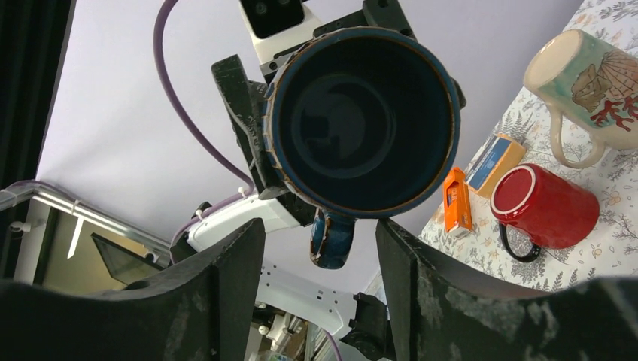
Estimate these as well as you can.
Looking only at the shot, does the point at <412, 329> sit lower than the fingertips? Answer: yes
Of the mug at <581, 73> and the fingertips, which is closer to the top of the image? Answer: the mug at <581, 73>
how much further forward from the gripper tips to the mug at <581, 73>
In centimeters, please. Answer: roughly 23.0 cm
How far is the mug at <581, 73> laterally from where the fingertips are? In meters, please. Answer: right by 0.278 m
